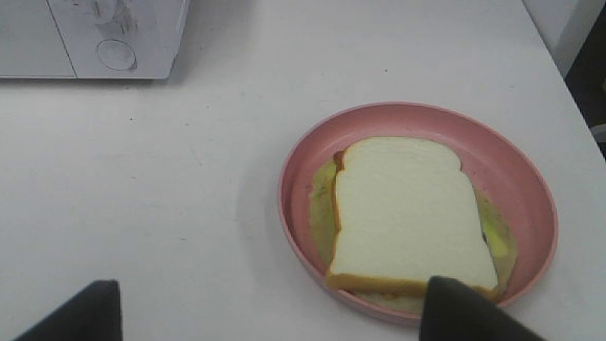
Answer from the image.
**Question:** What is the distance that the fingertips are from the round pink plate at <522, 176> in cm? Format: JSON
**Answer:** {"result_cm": 36.3}

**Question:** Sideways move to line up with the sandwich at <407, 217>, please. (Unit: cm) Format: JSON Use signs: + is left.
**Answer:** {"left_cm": -10.0}

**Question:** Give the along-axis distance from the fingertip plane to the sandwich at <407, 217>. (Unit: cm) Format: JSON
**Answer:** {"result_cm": 22.9}

